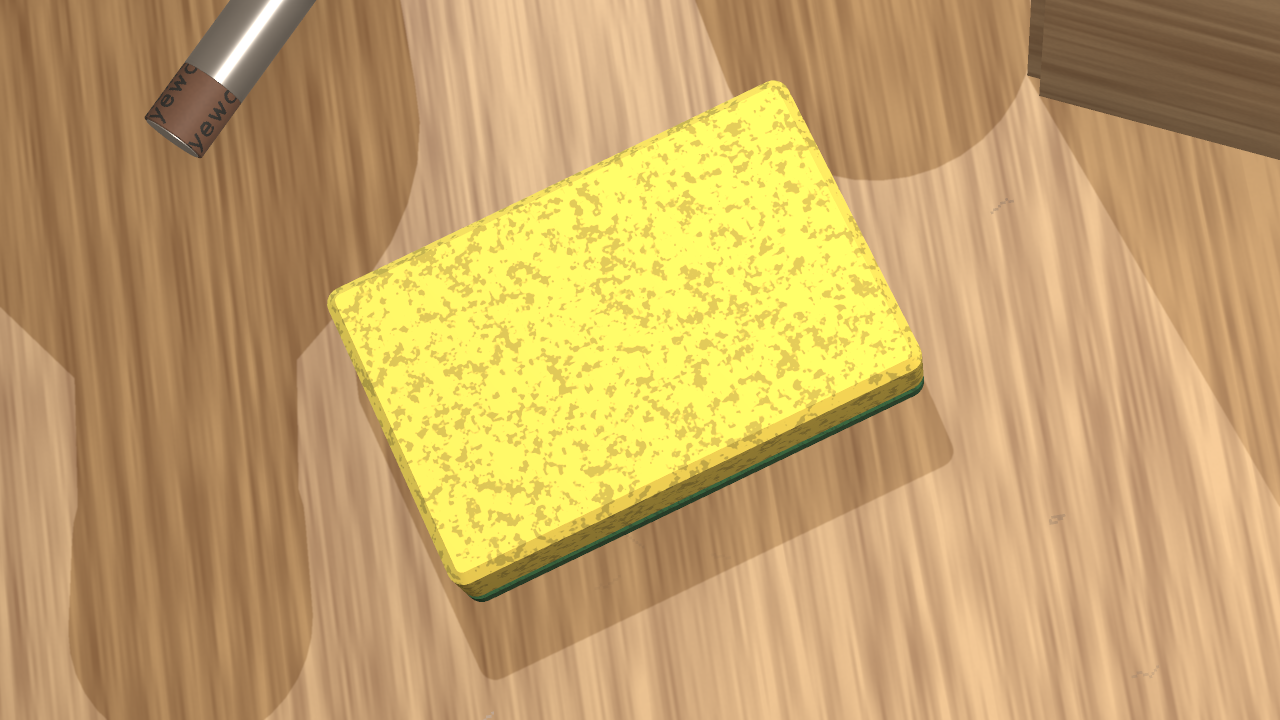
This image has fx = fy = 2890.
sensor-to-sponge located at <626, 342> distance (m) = 0.556
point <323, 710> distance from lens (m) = 0.571
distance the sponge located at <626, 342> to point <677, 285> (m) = 0.015
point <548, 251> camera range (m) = 0.562
